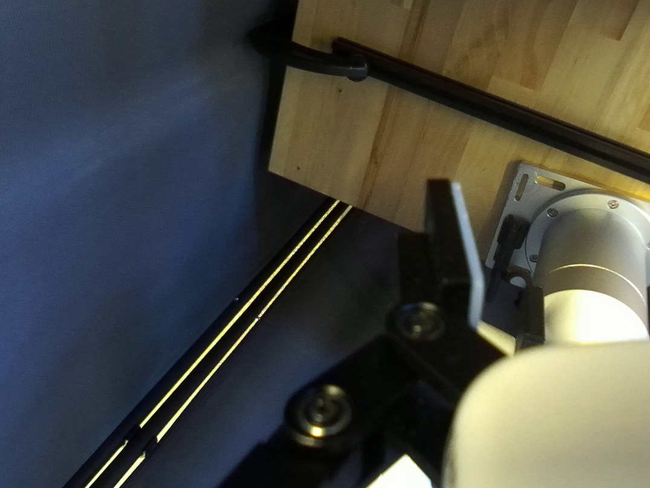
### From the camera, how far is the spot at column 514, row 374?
7.4 centimeters

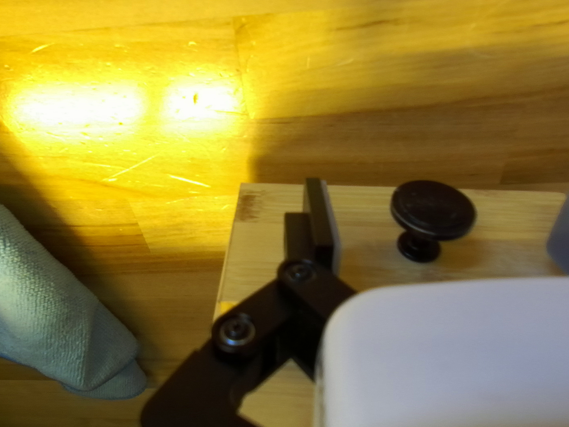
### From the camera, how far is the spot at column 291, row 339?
10.3 centimeters

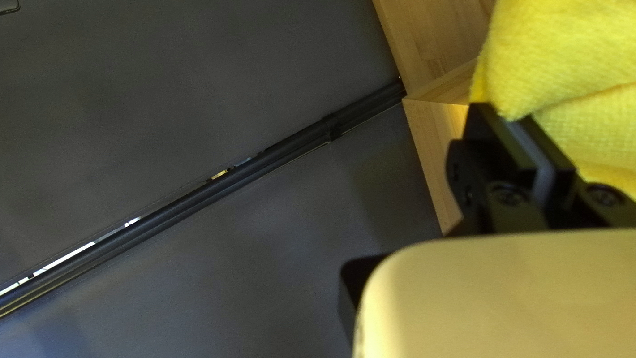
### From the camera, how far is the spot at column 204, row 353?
70.0 centimeters

